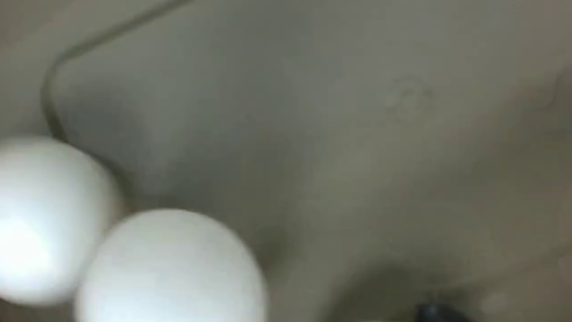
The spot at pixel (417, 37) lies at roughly 20.3cm from the camera.
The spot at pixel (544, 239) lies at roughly 19.9cm from the camera.
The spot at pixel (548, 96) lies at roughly 20.2cm from the camera.
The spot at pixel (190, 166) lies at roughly 20.0cm from the camera.
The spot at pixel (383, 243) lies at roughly 19.8cm from the camera.
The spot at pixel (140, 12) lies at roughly 20.4cm from the camera.
